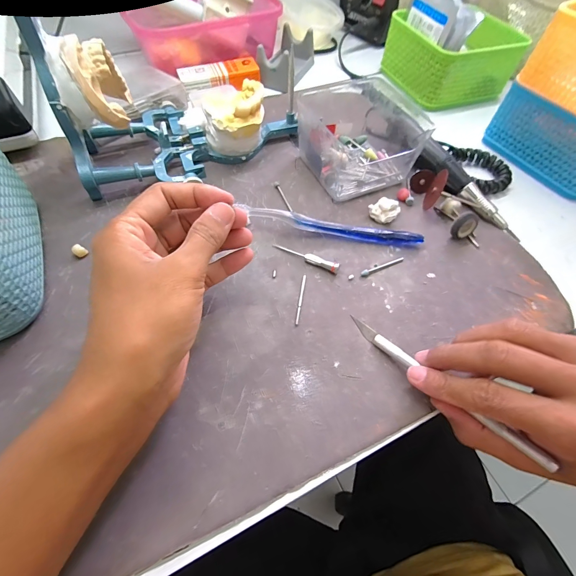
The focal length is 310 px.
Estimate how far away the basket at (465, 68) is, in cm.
40.3
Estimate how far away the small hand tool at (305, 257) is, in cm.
25.8
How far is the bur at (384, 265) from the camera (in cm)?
25.9
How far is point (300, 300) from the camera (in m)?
0.236
